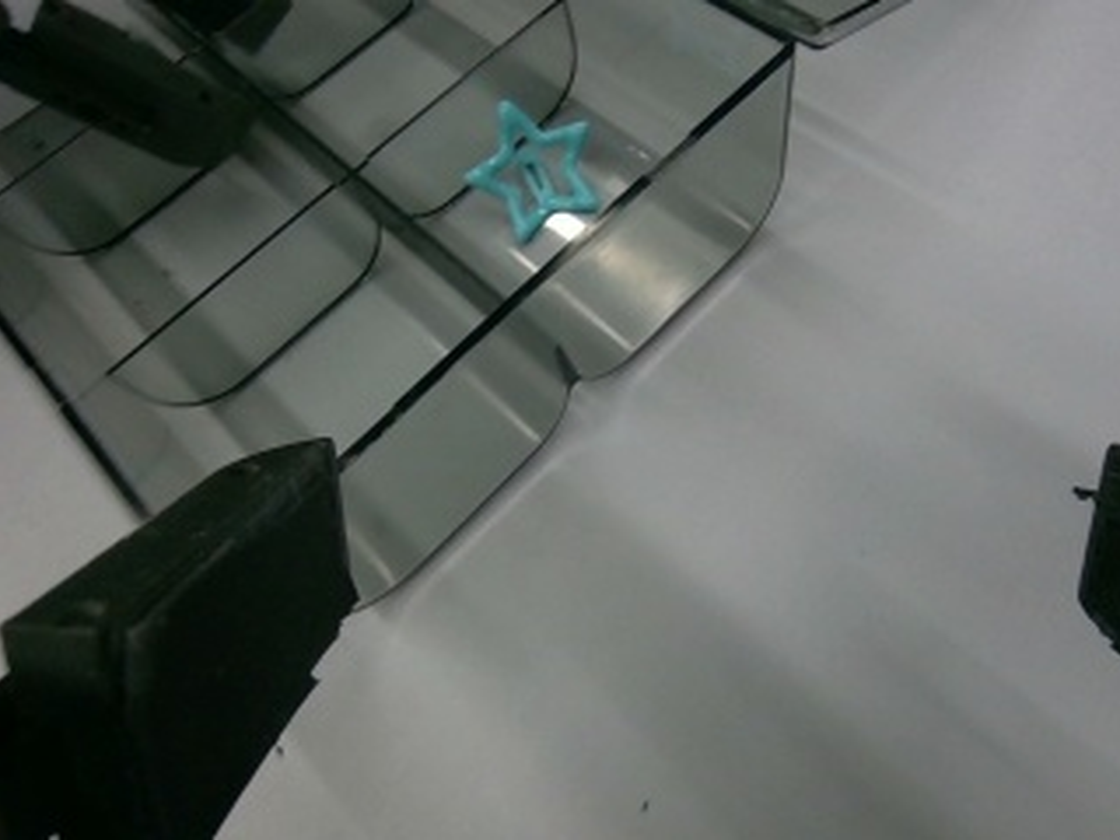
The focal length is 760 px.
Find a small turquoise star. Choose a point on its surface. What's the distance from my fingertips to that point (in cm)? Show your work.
Where the fingertips would meet: pixel (709, 463), depth ≈ 11.2 cm
Small turquoise star: pixel (523, 141), depth ≈ 16.7 cm
Forward = object depth - fingertip depth = 16.7 - 11.2 = 5.5 cm
Right of the fingertips ≈ -3.7 cm
Down from the fingertips ≈ -6.8 cm
Distance = √(forward² + right² + down²) = √(5.5² + (-3.7)² + (-6.8)²) = 9.5 cm
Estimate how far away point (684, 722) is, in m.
0.128
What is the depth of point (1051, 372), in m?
0.144
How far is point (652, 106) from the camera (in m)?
0.179
